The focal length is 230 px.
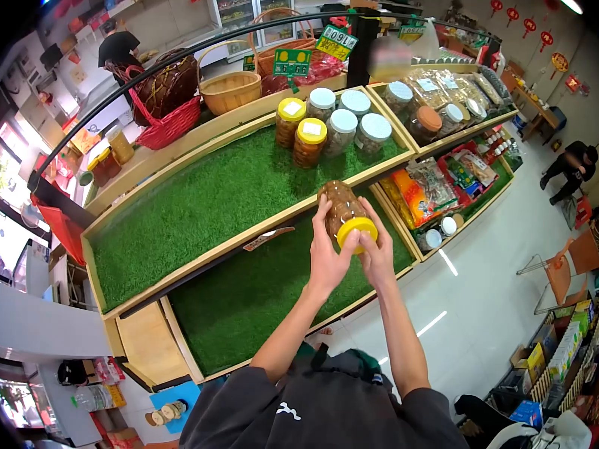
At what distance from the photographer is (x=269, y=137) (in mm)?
698

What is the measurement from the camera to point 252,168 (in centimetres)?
67.1

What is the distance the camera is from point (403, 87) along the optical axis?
66.6 cm

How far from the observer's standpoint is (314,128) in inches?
20.49

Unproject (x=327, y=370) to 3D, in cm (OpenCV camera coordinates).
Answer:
(6.9, 37.6, 50.6)

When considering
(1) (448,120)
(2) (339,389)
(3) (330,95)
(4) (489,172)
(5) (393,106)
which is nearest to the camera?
(2) (339,389)

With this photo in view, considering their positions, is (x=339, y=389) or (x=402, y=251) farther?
(x=402, y=251)

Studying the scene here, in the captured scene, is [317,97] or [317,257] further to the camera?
[317,97]

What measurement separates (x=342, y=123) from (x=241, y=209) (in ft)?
1.184

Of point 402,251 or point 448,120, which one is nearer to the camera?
point 448,120

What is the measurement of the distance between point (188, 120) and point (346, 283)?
870 millimetres

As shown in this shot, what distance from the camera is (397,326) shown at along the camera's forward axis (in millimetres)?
378

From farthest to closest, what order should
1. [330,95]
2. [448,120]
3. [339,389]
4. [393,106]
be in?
[393,106], [448,120], [330,95], [339,389]

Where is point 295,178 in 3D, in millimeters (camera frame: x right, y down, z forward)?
(-14, -137, 678)

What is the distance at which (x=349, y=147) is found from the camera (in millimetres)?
692

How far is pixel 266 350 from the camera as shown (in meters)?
0.390

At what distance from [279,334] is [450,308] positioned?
1.868 m

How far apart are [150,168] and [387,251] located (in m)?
0.842

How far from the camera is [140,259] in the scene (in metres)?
0.583

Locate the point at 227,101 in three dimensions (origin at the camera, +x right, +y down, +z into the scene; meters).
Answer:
(-0.250, -0.423, 0.685)

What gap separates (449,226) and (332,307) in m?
0.651

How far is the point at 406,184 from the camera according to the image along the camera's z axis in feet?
3.268

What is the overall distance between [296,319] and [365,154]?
0.554m
